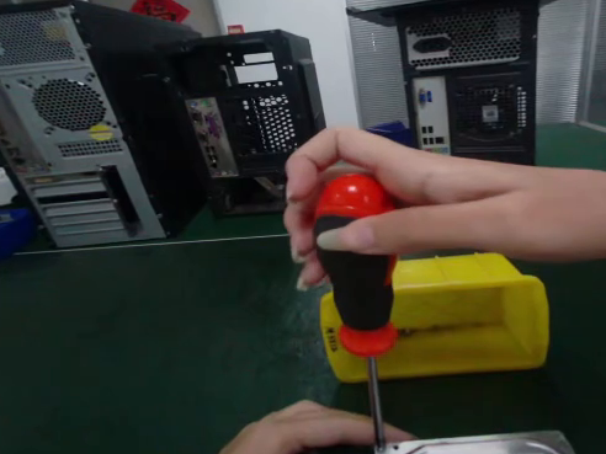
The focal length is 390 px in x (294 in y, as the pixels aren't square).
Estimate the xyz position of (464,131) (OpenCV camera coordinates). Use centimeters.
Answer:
(22.3, -17.0, 48.9)

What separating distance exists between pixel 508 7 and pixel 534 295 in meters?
0.419

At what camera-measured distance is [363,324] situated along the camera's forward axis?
0.174 meters

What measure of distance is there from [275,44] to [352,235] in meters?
0.449

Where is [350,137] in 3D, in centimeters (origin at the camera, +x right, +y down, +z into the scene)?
(1.7, -4.2, 13.4)

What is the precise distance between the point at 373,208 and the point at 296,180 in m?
0.031

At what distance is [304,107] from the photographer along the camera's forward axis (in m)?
0.522

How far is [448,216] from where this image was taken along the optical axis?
0.107 m

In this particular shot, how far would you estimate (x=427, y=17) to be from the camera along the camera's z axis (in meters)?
0.404

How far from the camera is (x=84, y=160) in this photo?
0.546m

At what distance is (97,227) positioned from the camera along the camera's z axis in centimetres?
61.5

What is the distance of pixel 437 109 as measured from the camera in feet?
1.588

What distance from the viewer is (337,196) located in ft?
0.460

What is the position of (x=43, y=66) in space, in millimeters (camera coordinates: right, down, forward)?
(-317, -258, 459)

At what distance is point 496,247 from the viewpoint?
0.101 meters

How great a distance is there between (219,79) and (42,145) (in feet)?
1.106
